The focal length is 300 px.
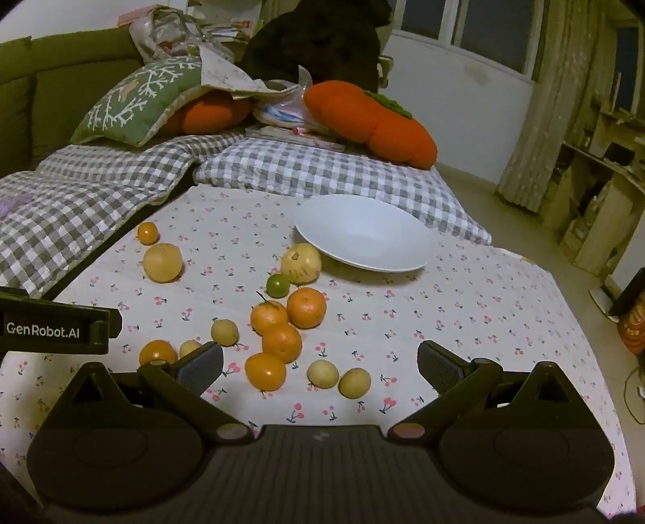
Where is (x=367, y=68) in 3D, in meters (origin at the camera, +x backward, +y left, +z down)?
(-1.003, -0.196, -0.840)

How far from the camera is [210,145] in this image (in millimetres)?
628

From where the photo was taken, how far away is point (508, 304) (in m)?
0.406

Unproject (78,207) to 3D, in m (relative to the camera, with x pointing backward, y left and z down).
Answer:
(-0.336, 0.366, -0.101)

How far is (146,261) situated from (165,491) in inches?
13.34

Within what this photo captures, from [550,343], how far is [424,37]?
92.26 inches

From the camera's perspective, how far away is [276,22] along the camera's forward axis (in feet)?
3.292

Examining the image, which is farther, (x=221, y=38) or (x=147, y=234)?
(x=221, y=38)

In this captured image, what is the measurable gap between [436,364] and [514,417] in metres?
0.056

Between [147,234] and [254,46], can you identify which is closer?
[147,234]

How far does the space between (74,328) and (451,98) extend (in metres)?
2.510

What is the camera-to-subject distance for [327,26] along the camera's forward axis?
1.012 metres

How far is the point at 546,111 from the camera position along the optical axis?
1.466 meters

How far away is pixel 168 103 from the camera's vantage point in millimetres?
511

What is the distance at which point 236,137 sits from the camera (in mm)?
732

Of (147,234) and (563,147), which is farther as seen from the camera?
(563,147)

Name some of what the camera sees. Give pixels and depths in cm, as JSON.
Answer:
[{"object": "large yellow fruit", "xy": [162, 263], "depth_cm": 31.8}, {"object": "white plate", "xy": [362, 233], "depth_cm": 47.6}, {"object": "green lime", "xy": [277, 284], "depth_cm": 34.0}, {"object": "pale round fruit", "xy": [302, 265], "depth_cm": 35.2}]

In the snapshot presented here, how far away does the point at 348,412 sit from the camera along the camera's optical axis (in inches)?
9.60
